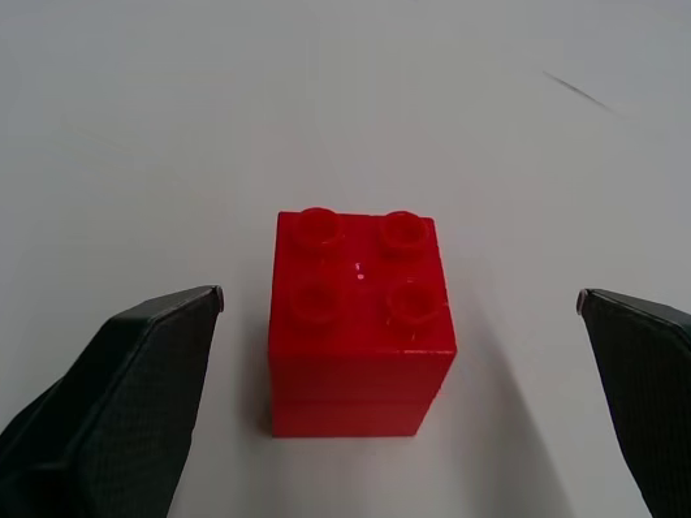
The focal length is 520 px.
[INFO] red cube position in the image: (359, 320)
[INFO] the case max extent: can't see any case
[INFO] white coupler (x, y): not found
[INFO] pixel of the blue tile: not found
